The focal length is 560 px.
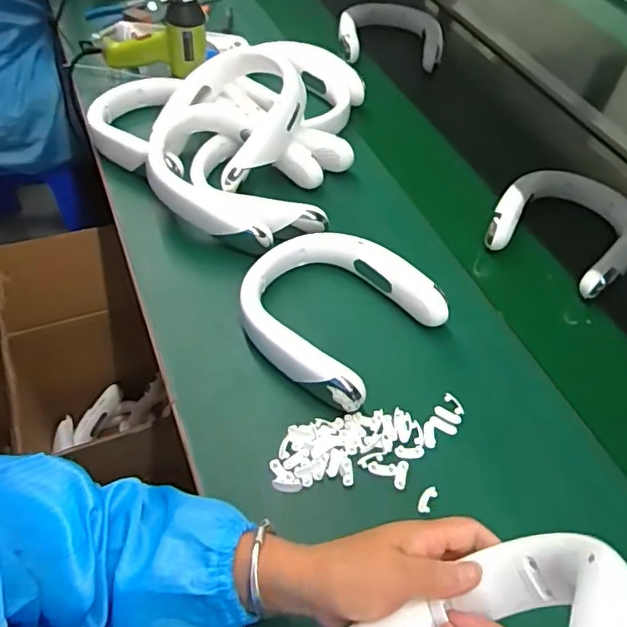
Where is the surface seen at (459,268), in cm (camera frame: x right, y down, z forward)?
(19.8, -6.1, 75.2)

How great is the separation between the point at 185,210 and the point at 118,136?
17.5 centimetres

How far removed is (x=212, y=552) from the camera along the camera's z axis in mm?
389

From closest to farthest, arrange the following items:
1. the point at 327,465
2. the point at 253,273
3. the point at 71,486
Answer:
the point at 71,486 → the point at 327,465 → the point at 253,273

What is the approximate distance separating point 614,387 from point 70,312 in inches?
36.85

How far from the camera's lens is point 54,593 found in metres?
0.379

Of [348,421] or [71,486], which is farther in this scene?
[348,421]

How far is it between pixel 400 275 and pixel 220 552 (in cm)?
40.1

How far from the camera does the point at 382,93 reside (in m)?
1.019

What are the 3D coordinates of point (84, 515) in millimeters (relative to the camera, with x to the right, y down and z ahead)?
(-168, 148, 419)

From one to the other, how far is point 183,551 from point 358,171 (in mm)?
648

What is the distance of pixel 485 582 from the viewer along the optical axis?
1.201ft

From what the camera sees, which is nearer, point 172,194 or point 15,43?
point 172,194

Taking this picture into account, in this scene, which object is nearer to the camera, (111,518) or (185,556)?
(185,556)

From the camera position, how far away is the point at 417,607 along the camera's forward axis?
367mm

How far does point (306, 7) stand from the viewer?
155.2 cm

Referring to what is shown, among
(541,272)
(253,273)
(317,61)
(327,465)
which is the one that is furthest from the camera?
(317,61)

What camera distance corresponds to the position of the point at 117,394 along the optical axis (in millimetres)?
1259

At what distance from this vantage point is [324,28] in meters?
1.581

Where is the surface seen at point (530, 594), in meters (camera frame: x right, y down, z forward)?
(0.136, 0.176, 0.349)

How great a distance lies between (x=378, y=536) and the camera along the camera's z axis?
368 millimetres

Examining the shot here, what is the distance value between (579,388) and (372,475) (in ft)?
1.072

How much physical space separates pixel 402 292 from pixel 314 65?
21.18 inches
